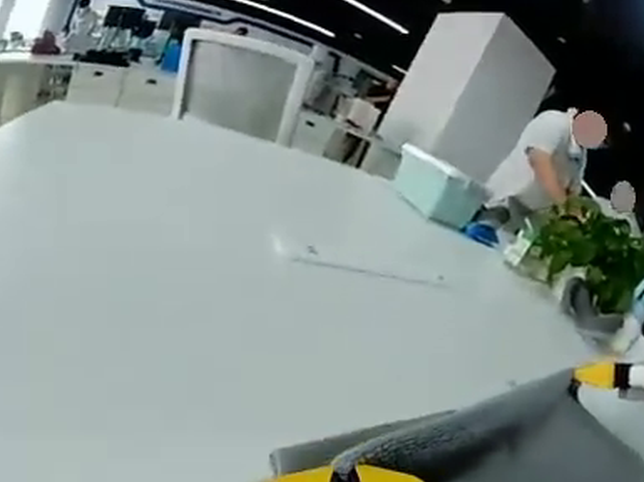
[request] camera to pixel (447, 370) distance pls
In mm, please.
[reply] 272 millimetres
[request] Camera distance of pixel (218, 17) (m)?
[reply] 5.296 metres
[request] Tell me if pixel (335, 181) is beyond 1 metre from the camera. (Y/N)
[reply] N
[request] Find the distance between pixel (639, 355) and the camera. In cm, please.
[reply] 70.4 centimetres
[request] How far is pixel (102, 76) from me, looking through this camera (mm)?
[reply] 1790 millimetres
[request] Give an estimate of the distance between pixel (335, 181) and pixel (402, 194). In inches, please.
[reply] 9.6 inches
